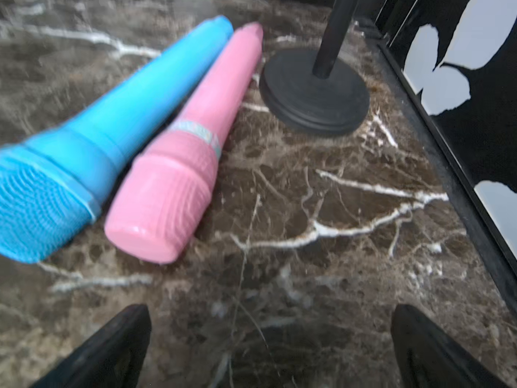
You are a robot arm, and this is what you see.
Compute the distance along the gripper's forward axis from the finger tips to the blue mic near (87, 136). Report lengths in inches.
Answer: Roughly 2.5 in.
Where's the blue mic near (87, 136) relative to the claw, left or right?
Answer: Left, judging by the image.
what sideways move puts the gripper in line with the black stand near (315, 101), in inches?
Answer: Around 1.6 in right.
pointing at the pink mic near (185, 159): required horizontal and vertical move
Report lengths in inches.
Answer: Shift it 1.8 in left and 1.3 in up.
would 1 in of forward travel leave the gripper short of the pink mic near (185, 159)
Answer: yes
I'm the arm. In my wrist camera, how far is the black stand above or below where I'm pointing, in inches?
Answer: About 1.6 in up.
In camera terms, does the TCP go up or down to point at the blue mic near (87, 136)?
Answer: Up.
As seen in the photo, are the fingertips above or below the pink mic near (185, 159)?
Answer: The fingertips appear below the pink mic near (185, 159) in the photo.
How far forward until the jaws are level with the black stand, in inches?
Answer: 6.4 in.
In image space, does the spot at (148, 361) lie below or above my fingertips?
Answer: The spot at (148, 361) appears below the fingertips in the image.
